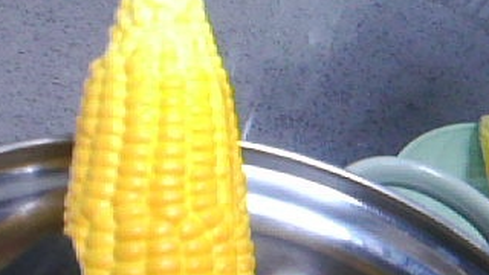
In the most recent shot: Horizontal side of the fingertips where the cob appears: left
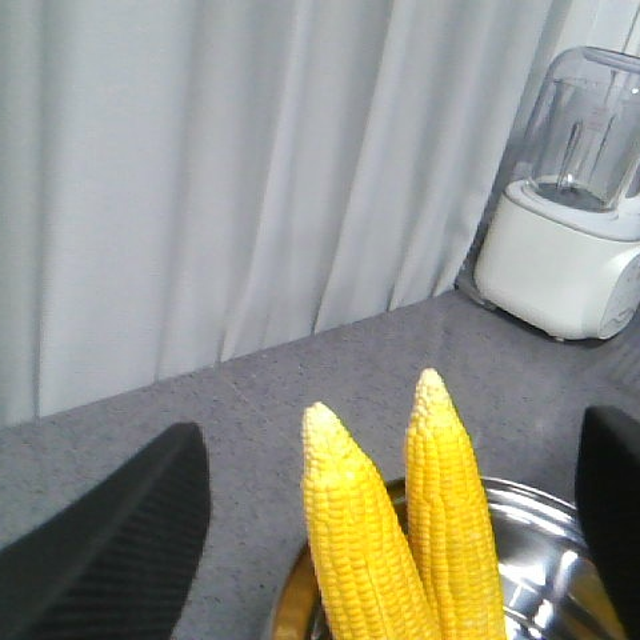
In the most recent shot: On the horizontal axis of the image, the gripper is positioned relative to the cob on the left.
